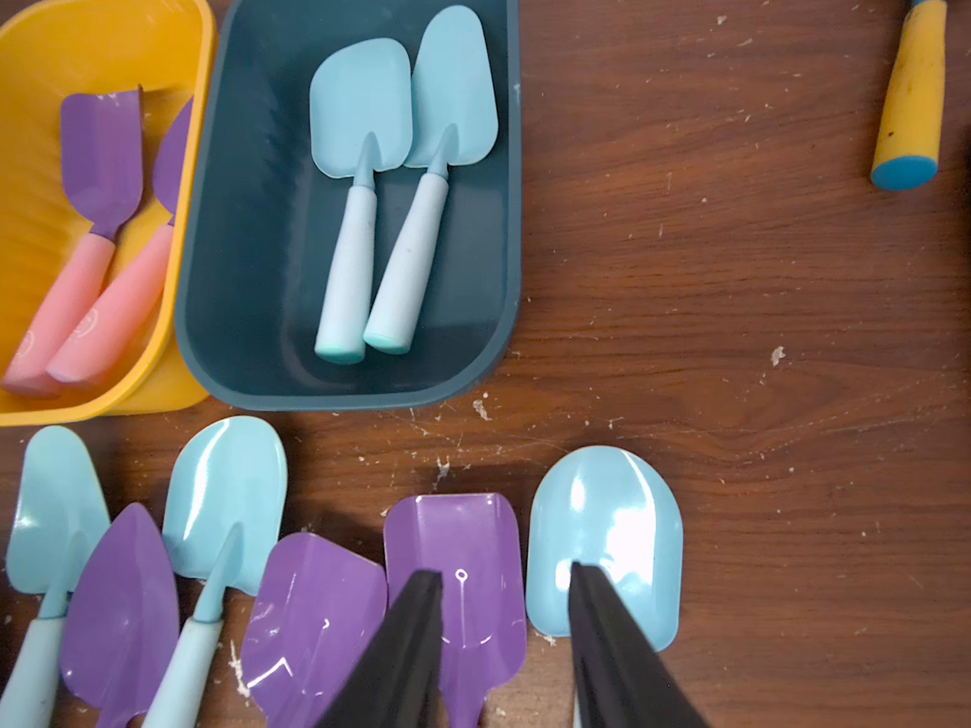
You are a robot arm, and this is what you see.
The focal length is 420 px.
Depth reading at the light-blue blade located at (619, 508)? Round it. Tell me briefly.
Maybe 21 centimeters.
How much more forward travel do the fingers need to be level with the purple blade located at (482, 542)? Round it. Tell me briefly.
The purple blade located at (482, 542): 9 centimeters.
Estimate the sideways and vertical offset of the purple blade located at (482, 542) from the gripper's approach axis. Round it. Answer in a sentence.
It's 1 centimeter left and 9 centimeters down in the gripper's frame.
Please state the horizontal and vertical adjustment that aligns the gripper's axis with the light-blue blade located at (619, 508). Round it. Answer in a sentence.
You'd move 6 centimeters right and 7 centimeters down.
